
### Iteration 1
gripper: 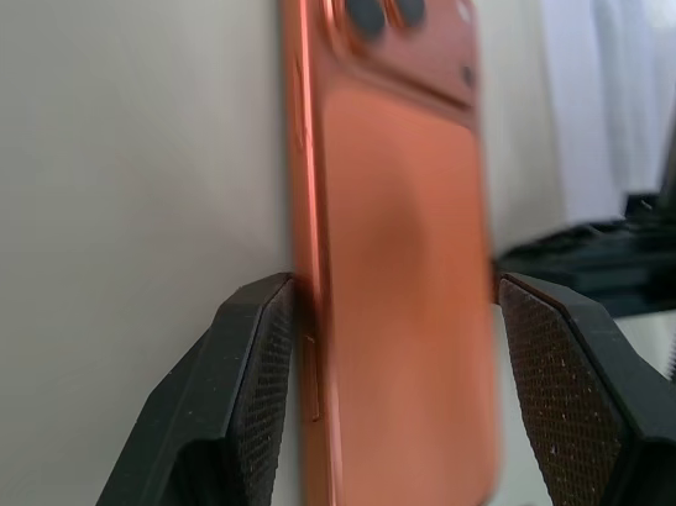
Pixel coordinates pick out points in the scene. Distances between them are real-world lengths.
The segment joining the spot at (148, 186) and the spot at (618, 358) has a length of 76 millimeters.

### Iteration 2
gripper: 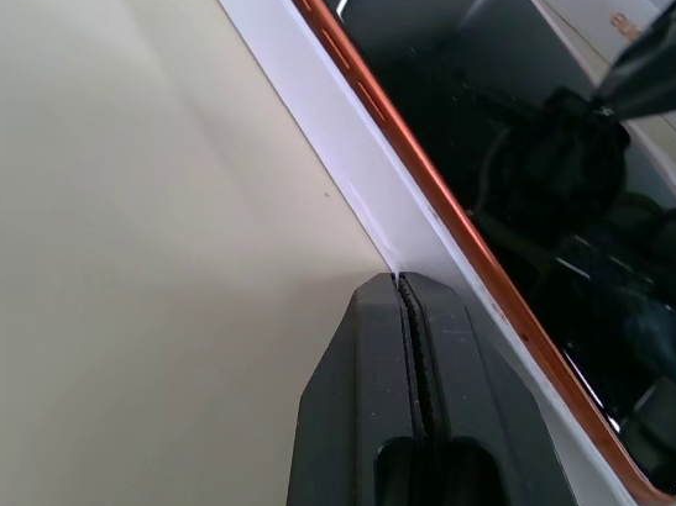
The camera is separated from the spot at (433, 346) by 68 millimeters.
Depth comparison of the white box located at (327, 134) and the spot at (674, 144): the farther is the spot at (674, 144).
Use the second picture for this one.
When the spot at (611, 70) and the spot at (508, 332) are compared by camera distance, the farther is the spot at (611, 70).
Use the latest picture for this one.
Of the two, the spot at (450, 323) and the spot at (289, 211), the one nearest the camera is the spot at (450, 323).
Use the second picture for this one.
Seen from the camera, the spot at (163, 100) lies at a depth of 106 millimeters.
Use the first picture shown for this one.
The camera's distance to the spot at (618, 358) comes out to 65 millimeters.
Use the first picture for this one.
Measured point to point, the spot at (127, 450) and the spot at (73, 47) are 60 millimeters apart.
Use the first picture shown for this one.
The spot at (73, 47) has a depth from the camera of 75 millimeters.
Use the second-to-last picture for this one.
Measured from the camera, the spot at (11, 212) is 69 millimeters away.
